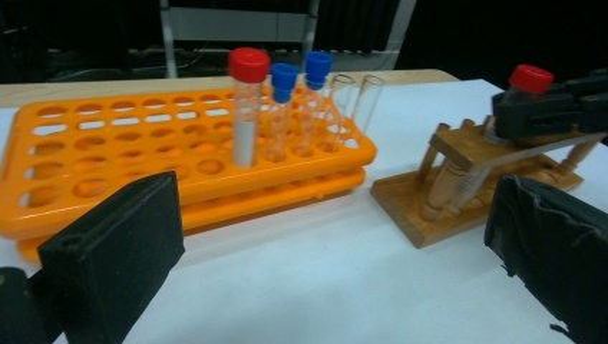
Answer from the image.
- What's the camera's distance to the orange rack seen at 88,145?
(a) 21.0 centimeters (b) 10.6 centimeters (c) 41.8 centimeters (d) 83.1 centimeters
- a
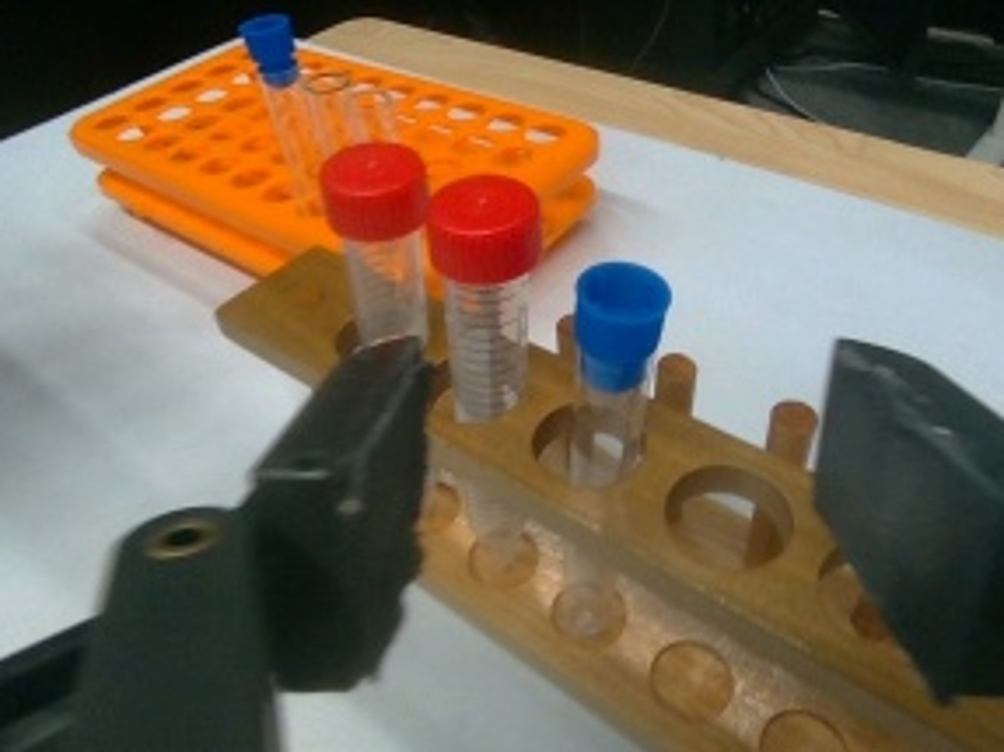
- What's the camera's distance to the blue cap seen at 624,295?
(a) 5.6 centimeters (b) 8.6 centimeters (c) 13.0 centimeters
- c
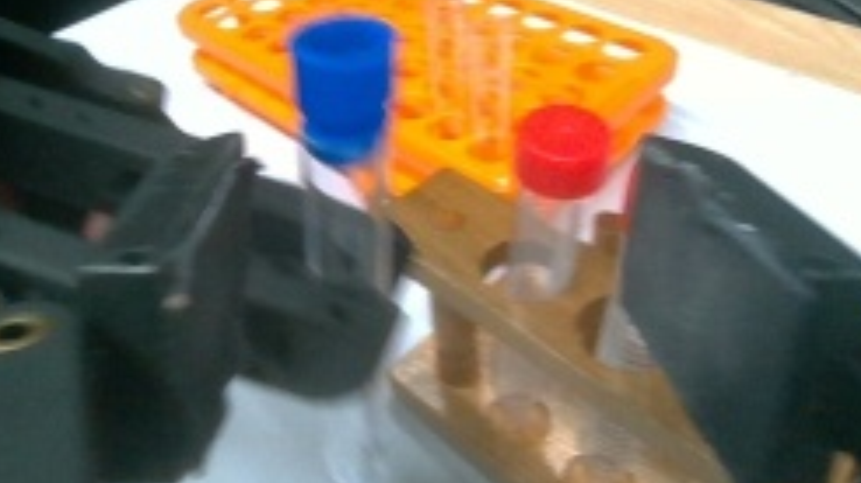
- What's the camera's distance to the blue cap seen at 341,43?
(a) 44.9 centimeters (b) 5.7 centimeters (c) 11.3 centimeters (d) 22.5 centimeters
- c
